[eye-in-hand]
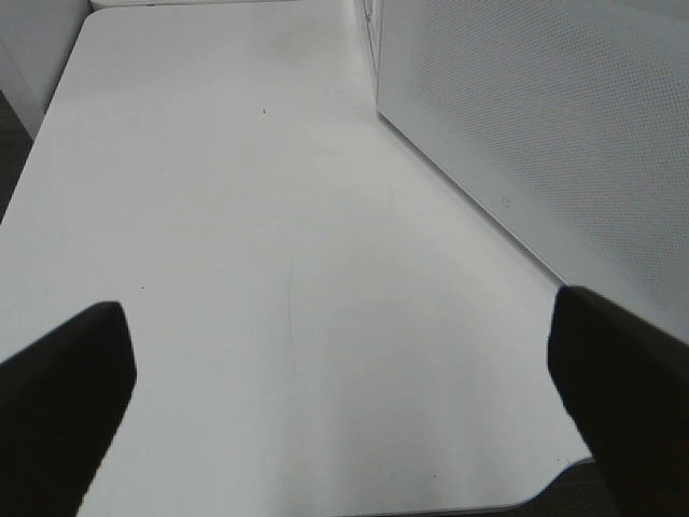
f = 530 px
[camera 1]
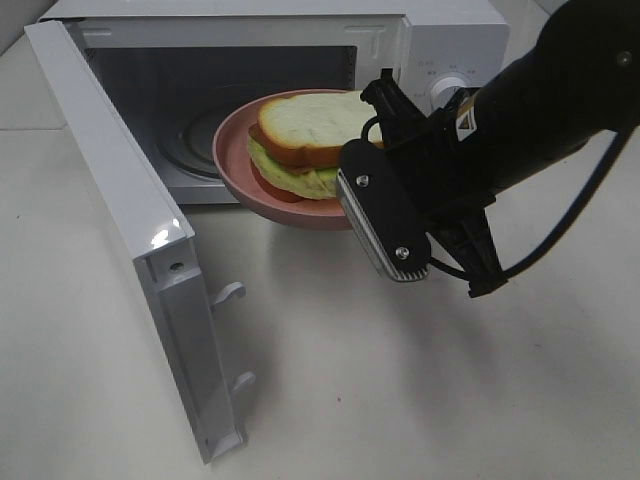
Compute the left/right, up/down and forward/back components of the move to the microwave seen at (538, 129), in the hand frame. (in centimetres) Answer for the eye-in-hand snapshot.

right 13.6, up 1.1 and forward 25.8

